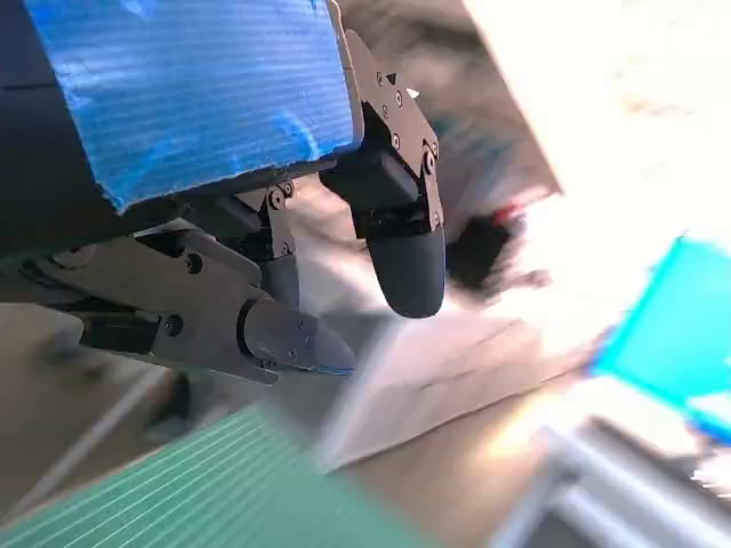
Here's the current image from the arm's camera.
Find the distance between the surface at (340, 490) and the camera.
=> approximately 40.9 cm
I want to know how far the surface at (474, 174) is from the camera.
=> approximately 138.4 cm
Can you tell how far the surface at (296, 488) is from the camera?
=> approximately 38.3 cm
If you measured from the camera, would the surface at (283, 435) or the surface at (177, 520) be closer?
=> the surface at (177, 520)
